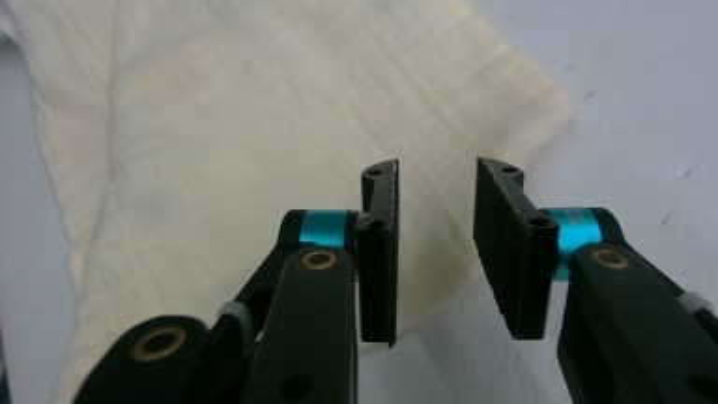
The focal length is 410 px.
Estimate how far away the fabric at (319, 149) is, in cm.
16.8
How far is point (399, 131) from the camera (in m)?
0.157
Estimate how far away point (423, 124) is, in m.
0.157
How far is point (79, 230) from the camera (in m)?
0.160
